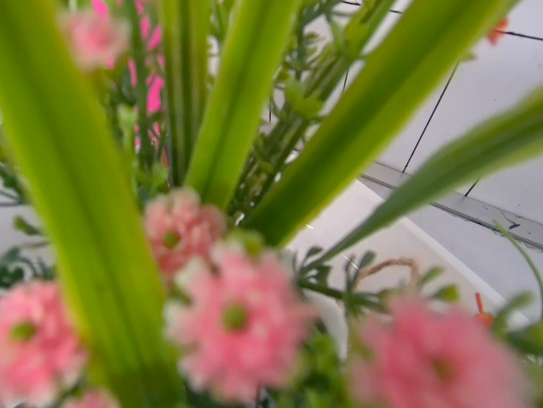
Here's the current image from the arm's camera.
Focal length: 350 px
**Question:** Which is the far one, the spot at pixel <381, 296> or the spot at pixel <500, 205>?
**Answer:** the spot at pixel <500, 205>

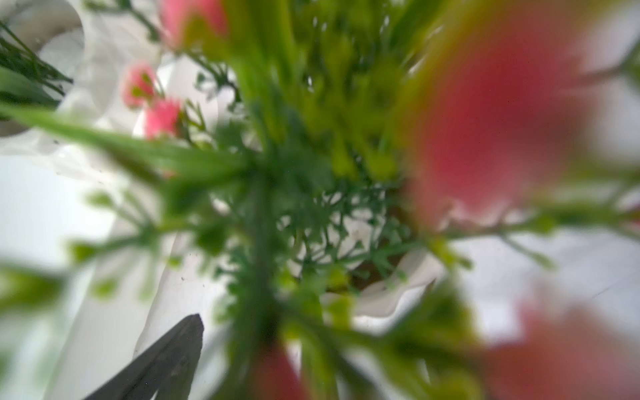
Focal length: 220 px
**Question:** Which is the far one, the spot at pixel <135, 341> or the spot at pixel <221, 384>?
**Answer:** the spot at pixel <135, 341>

